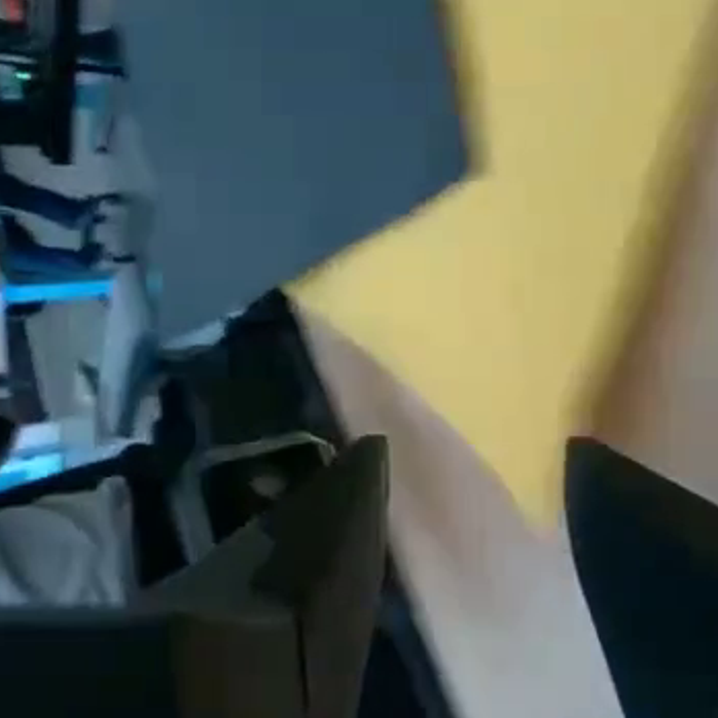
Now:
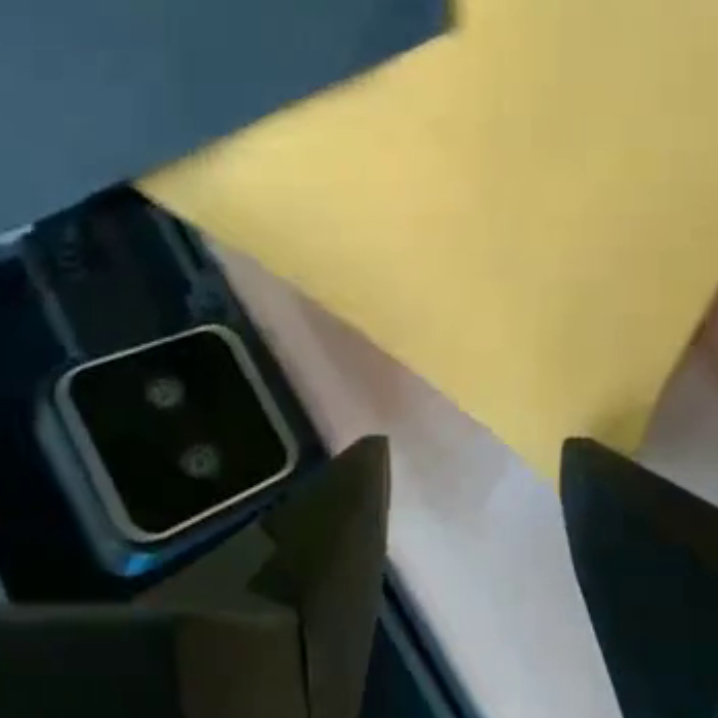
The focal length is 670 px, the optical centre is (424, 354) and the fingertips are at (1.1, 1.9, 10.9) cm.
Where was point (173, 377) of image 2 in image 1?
[277, 472]
